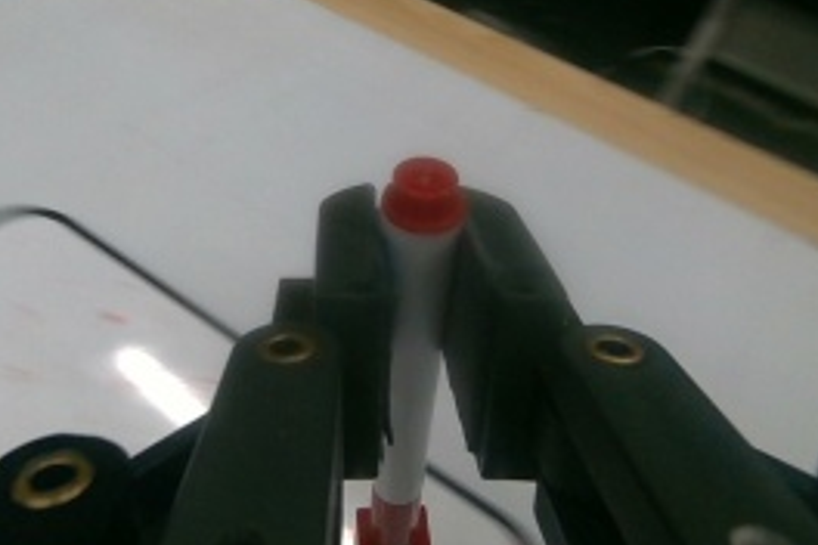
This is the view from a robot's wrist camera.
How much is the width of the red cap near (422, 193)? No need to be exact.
Somewhere near 0.01 meters.

